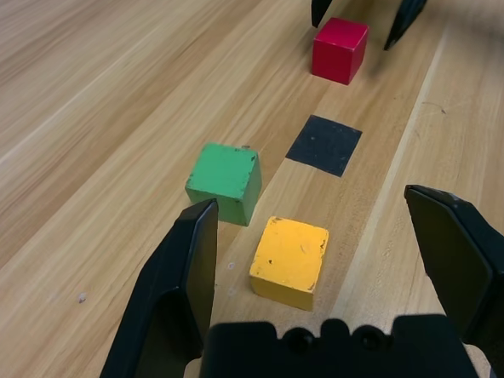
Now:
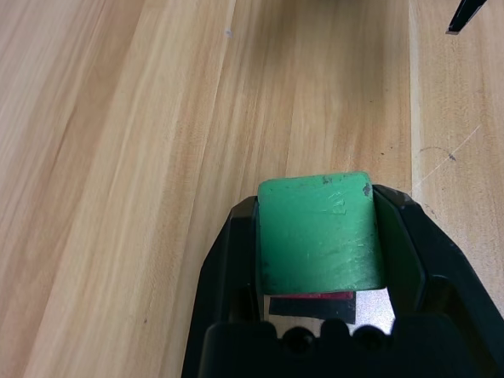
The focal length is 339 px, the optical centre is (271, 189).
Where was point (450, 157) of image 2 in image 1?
[442, 111]
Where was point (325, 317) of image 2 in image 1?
[321, 167]
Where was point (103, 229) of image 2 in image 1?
[196, 89]
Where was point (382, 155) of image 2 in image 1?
[394, 99]
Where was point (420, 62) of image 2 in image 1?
[440, 59]
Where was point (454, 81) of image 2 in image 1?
[460, 74]
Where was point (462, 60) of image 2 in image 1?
[471, 65]
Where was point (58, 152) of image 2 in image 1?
[185, 48]
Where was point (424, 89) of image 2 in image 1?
[437, 73]
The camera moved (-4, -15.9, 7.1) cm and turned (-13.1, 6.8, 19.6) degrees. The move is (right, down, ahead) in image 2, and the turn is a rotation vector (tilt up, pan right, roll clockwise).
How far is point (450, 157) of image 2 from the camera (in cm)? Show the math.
In image 1: (442, 111)
Lens distortion: small
Corrected for the turn = (442, 111) rotated by (13.1, -6.8, -19.6) degrees = (358, -20)
Parallax in y = -20 - 157 = -177 px
Pixels from centre = -20 - 189 = -209 px
Depth = (focal length × move down - pixels from centre × move ahead) / parallax = (339 × (-15.9) - (-209) × 7.1) / (-177) = (-5390.1 - (-1483.9)) / (-177) = -3906.2 / (-177) = 22.1 cm
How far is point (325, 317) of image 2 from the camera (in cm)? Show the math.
In image 1: (321, 167)
Lens distortion: small
Corrected for the turn = (321, 167) rotated by (13.1, -6.8, -19.6) degrees = (258, 79)
Parallax in y = 79 - 317 = -238 px
Pixels from centre = 79 - 189 = -110 px
Depth = (focal length × move down - pixels from centre × move ahead) / parallax = (339 × (-15.9) - (-110) × 7.1) / (-238) = (-5390.1 - (-781)) / (-238) = -4609.1 / (-238) = 19.4 cm
